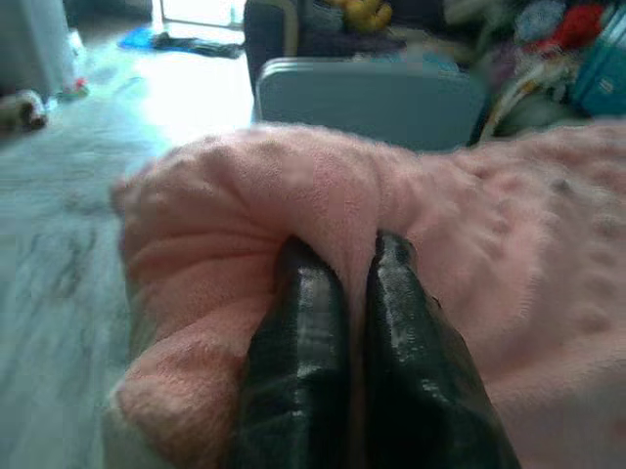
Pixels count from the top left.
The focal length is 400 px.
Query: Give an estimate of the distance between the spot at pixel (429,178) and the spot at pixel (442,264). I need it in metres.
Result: 0.037
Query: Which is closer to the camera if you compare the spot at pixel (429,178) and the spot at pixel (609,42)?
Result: spot at pixel (429,178)
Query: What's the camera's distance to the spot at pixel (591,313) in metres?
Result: 0.102
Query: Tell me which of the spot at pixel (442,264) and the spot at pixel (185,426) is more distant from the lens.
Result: spot at pixel (442,264)
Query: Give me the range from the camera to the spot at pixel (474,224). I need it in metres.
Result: 0.126
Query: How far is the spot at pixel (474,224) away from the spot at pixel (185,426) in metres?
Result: 0.101
